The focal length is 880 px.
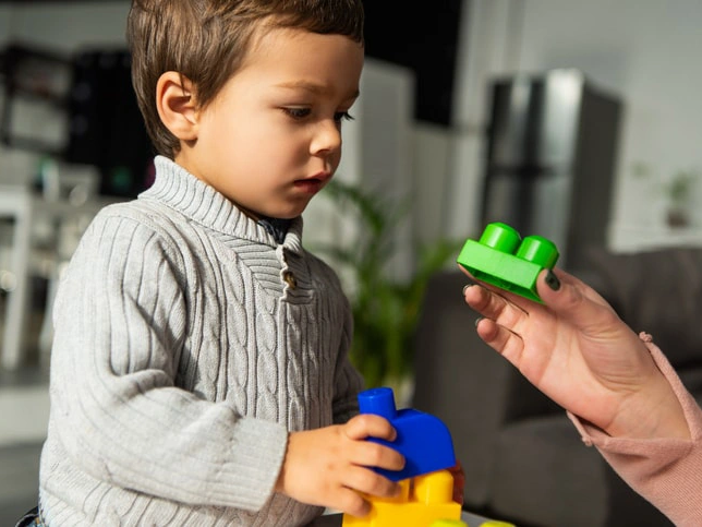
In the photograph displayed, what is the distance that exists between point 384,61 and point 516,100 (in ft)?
4.30

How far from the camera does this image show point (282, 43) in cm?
80

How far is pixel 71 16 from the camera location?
8.46 meters

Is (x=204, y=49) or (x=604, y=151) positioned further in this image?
(x=604, y=151)

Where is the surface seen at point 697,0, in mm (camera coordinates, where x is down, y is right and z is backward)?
(-1645, 2168, -5468)

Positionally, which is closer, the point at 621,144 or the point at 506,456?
the point at 506,456

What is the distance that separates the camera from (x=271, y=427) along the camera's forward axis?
0.70 metres

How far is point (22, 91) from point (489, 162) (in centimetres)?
502

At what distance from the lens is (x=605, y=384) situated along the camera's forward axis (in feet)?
2.87

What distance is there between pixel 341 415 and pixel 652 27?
5.33 m

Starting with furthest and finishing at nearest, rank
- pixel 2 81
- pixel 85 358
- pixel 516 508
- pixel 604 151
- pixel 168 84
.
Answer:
pixel 2 81 → pixel 604 151 → pixel 516 508 → pixel 168 84 → pixel 85 358

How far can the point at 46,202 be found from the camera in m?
4.30

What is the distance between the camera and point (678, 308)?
7.24ft

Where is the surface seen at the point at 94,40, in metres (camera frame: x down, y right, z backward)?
(-2.11, -2.43, -8.32)

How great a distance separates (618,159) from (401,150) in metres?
1.50

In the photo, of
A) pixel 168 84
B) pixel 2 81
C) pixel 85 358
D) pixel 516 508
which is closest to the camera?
pixel 85 358

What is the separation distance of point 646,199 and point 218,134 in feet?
17.2

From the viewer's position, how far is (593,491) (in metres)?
1.92

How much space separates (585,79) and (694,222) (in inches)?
44.3

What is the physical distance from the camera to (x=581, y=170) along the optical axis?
5.45 m

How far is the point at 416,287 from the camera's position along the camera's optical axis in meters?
3.63

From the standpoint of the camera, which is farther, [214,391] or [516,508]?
[516,508]

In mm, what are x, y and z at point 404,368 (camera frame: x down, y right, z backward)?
(425, 219, -3555)
